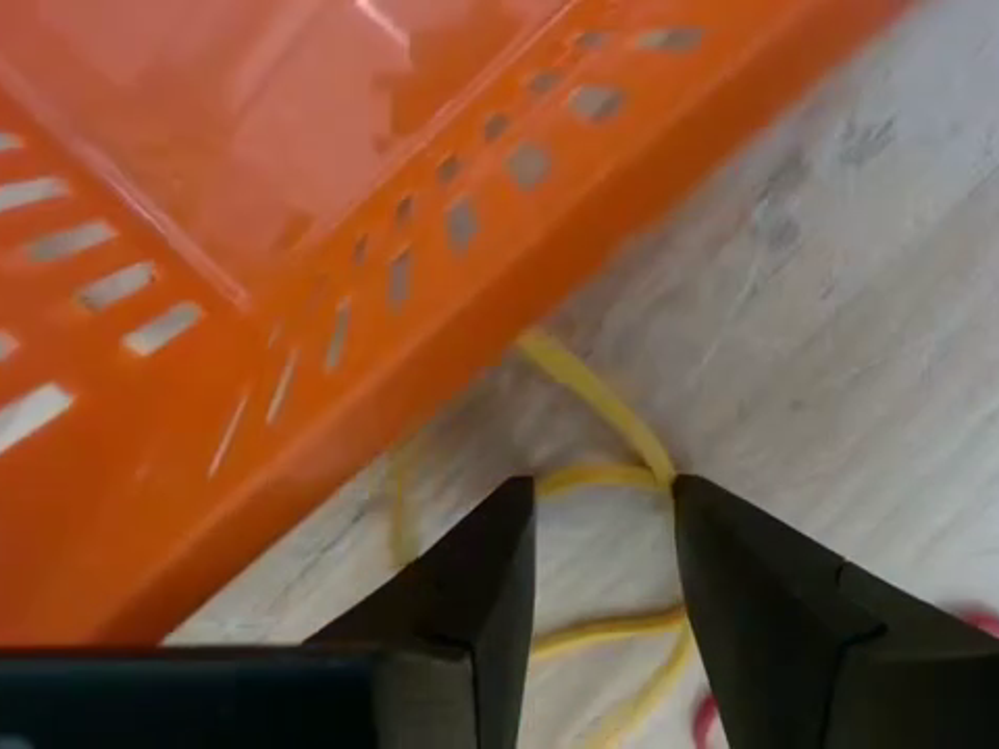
Could you tell me the side and height adjustment to line the gripper up with the orange tray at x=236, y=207? Give it in centimeters.
5 left; 5 up

What distance is the orange tray from the camera at? Give it in centimeters. Leave out the unit.
10

